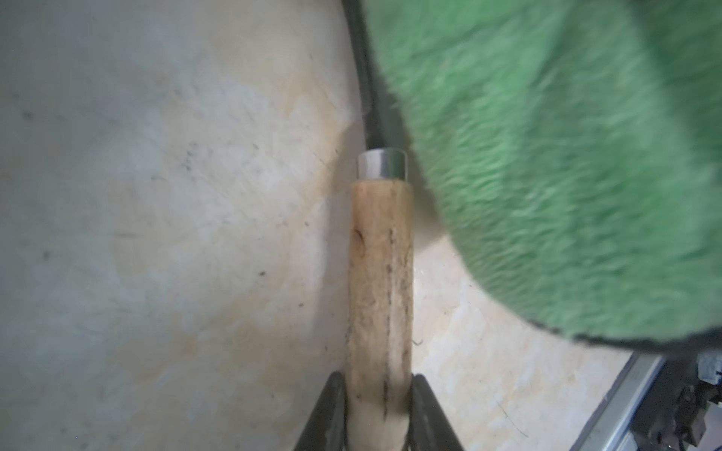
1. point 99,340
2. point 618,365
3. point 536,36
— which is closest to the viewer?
point 536,36

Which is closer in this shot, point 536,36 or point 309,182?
point 536,36

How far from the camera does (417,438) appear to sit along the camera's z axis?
73 mm

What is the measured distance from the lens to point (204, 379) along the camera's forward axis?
0.078 metres

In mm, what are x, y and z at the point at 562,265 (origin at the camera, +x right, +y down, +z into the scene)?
(41, 5, 54)

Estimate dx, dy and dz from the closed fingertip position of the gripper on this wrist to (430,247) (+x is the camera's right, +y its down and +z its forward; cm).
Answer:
(2.5, -4.7, 1.0)

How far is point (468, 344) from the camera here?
0.119m

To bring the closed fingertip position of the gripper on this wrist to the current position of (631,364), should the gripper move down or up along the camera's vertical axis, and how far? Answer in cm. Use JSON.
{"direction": "down", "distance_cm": 3.7}

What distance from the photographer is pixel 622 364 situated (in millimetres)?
178

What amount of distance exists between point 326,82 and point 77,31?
0.060 m

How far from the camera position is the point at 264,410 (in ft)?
0.279

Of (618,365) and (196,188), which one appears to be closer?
(196,188)

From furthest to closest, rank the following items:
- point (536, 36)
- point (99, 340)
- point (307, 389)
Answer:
point (307, 389) > point (99, 340) > point (536, 36)

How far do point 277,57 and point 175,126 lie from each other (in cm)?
3.5

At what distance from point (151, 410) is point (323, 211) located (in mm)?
74

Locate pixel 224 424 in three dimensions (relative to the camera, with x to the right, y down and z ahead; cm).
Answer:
(-4.7, 5.6, 8.1)

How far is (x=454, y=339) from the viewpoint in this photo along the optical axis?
115 mm

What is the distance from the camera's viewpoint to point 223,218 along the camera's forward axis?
7.5cm

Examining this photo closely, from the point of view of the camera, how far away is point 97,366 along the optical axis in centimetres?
6.8

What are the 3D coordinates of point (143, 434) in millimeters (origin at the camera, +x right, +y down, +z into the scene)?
(-66, 53, 73)

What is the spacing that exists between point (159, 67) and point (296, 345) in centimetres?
8.5

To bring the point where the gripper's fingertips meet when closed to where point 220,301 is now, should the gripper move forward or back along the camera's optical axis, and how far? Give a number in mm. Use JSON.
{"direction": "back", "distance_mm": 18}

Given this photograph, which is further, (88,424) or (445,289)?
(445,289)

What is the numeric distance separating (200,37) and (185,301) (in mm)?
69

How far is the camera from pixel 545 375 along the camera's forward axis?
14.4 cm

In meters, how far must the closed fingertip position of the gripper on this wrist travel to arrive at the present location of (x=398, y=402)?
0.026

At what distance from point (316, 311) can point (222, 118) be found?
0.207 ft
